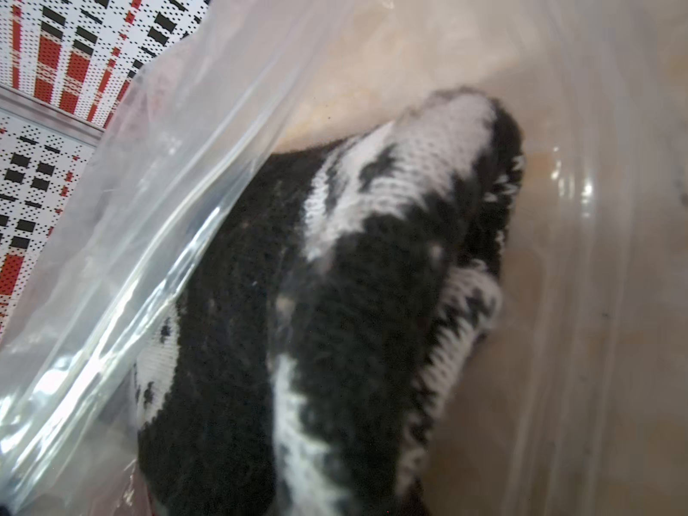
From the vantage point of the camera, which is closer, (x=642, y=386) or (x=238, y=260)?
(x=642, y=386)

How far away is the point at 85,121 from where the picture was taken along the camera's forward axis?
1.978ft

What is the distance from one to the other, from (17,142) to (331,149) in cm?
80.0

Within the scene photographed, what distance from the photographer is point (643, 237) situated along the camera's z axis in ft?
0.24

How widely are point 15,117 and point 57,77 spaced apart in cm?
14.5

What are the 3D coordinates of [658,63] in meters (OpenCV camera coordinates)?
(0.086, -0.050, 0.078)

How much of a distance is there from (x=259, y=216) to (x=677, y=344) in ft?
0.39

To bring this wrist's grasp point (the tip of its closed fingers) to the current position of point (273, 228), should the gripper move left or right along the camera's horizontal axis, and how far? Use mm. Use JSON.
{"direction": "left", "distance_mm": 23}

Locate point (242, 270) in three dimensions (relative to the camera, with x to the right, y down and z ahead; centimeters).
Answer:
(-3.5, 0.4, 9.9)

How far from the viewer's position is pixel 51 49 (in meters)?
0.45

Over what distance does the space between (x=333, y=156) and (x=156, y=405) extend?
11.4 cm

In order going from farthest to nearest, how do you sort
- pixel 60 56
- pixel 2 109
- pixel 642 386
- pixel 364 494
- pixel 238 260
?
pixel 2 109 > pixel 60 56 > pixel 238 260 > pixel 642 386 > pixel 364 494

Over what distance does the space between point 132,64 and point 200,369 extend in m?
0.58

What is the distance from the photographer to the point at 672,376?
67 millimetres

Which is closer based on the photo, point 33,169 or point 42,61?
point 42,61

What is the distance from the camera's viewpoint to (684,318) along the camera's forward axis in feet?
0.22

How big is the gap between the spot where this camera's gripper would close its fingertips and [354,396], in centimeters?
5.0

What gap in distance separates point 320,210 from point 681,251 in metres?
0.09

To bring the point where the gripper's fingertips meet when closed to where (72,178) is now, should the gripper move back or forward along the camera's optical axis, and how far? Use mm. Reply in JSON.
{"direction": "forward", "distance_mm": 507}

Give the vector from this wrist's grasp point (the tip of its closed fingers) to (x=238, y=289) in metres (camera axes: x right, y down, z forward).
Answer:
(-0.036, -0.039, 0.002)

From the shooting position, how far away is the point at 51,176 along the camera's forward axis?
580mm

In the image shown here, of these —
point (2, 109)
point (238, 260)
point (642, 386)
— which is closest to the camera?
point (642, 386)

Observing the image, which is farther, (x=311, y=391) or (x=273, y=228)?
(x=273, y=228)

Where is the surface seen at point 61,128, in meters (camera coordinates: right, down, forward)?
(-0.589, -0.251, 0.593)

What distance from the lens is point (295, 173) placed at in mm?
98

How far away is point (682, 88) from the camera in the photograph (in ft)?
0.24

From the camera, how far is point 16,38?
433mm
